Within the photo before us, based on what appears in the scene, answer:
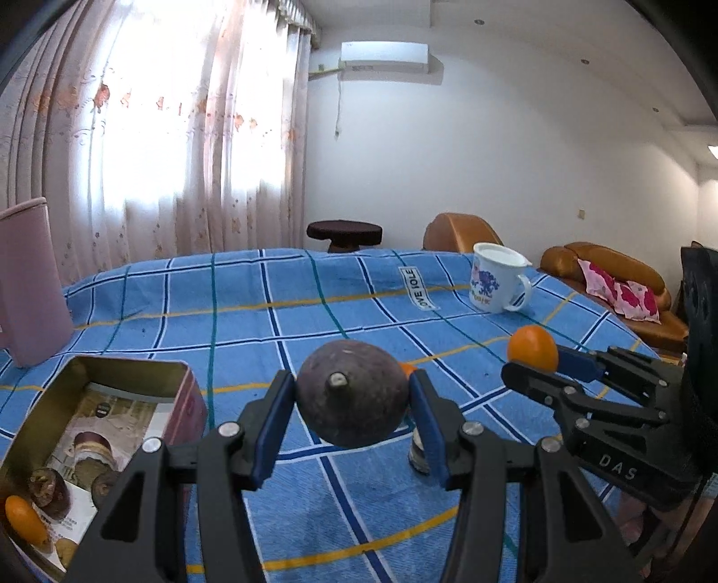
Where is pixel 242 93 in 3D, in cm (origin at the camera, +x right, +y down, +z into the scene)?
(-68.4, -134.3, 123.6)

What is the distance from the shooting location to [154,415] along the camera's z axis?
176 millimetres

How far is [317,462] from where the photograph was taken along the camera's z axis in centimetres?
16.9

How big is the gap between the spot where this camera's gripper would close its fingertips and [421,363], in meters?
0.17

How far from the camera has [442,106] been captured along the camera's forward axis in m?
1.91

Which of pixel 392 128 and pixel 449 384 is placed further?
pixel 392 128

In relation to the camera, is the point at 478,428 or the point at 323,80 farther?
the point at 323,80

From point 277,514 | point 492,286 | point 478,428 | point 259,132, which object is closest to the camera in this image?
point 478,428

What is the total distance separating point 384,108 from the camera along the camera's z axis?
2.03 m

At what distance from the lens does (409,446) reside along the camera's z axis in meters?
0.17

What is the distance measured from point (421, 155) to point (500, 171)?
0.76 m

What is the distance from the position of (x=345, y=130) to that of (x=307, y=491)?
8.847 feet

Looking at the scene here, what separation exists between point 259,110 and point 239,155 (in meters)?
0.42

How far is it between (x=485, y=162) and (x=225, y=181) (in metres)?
2.17

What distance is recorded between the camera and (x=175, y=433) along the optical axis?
0.13 metres

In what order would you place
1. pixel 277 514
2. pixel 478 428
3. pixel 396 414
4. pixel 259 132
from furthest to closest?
pixel 259 132 > pixel 277 514 > pixel 396 414 > pixel 478 428

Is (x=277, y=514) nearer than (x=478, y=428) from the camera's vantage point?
No

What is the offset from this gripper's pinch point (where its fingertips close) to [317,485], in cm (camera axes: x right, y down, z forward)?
(-2.2, 8.2, 2.1)

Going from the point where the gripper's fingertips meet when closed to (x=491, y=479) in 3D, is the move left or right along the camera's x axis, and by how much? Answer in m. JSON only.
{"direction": "right", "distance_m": 0.036}

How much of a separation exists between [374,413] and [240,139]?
72.49 inches

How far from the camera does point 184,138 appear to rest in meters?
0.98

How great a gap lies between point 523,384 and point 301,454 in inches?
6.06

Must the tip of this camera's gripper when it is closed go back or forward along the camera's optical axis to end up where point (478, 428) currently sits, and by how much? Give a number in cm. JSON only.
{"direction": "back", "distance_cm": 5.6}

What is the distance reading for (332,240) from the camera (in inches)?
81.20

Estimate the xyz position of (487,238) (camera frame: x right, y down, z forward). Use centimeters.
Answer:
(72.1, -36.3, 129.4)

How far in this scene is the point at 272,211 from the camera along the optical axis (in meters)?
1.99

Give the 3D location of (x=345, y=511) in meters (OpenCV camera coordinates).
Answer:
(-0.003, 0.127, 0.135)
